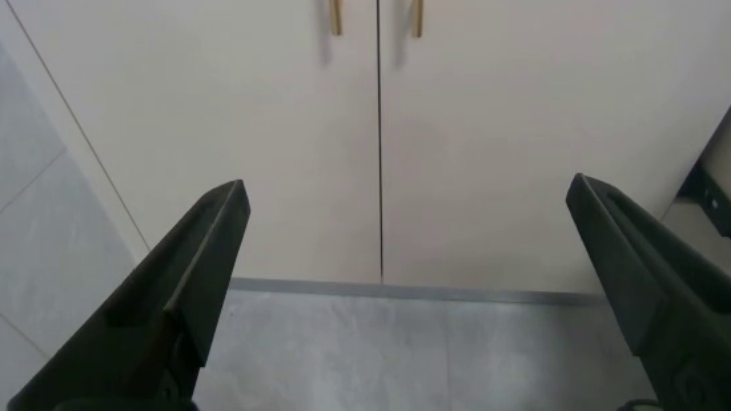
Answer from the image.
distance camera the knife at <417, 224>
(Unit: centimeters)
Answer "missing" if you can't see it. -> missing
